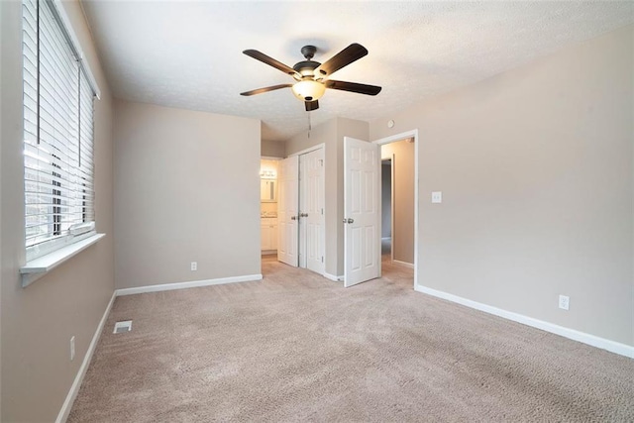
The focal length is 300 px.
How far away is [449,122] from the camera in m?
3.53

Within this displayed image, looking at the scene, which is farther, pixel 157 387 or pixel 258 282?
pixel 258 282

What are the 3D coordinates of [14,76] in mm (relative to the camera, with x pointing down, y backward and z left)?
(-488, -1096, 1097)

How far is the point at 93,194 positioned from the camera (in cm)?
254

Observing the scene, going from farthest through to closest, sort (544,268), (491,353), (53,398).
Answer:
(544,268), (491,353), (53,398)

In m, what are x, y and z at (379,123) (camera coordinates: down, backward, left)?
(-1.31, -4.50, -0.94)

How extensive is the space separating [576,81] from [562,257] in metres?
1.48

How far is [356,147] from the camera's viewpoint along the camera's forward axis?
4.23m

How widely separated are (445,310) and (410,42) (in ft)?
8.63

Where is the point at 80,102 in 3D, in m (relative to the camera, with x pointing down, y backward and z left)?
(-0.77, -2.13, 1.67)

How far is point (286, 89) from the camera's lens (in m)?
3.42

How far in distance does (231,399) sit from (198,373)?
1.32ft

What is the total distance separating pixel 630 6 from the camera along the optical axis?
2.04 m

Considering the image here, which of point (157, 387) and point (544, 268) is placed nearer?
point (157, 387)

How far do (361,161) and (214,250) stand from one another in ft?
8.04

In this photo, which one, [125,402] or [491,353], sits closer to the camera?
[125,402]

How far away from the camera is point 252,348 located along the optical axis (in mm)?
2406

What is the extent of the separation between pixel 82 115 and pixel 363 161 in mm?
3188

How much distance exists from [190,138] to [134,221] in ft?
4.33

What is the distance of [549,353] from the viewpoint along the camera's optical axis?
2.32m

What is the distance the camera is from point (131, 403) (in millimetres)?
1735

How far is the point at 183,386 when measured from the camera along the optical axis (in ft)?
6.25

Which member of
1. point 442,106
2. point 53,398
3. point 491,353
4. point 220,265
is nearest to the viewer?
point 53,398
